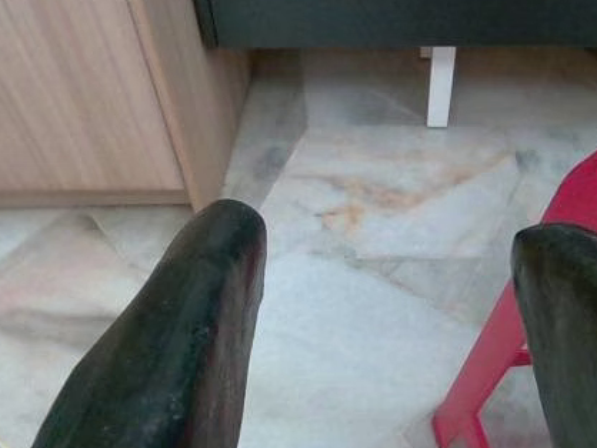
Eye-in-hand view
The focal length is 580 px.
point-to-point distance point 160,121–point 400,199 (centimeters):
38.0
point 506,147 z-depth (centimeters):
96.8
depth reading for point 160,121 (centimeters):
74.5
est. distance point 454,288 to point 470,438 (centimeters):
28.0
